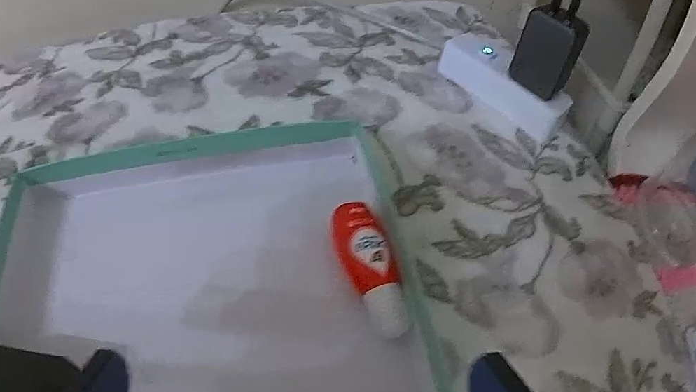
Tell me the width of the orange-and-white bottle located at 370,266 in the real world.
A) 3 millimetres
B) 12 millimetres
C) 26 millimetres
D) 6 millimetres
C
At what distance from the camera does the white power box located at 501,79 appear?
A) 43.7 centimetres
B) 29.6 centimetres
B
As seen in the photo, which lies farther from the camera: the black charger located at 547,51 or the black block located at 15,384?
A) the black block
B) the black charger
B
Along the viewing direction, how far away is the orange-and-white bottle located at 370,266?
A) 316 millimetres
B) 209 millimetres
B
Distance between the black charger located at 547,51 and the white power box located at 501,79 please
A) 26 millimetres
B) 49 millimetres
B
